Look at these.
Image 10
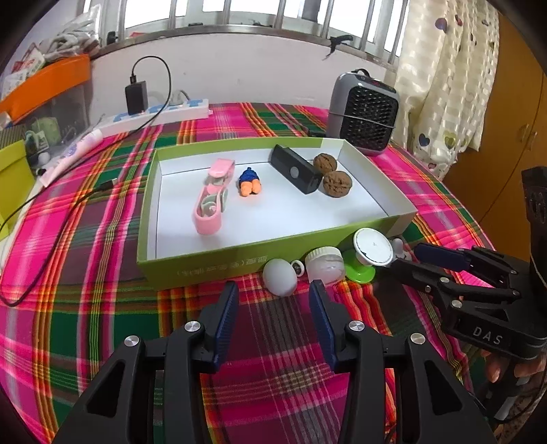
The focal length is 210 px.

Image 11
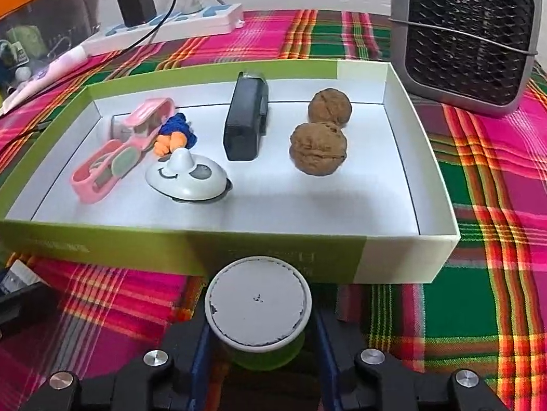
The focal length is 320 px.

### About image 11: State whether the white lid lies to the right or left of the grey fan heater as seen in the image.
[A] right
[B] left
B

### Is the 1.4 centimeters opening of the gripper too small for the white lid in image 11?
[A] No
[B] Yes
B

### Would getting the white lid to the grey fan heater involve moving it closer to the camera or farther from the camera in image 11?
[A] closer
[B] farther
B

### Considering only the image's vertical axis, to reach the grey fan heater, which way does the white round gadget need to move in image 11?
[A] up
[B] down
A

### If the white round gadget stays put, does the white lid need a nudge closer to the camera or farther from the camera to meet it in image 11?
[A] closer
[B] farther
B

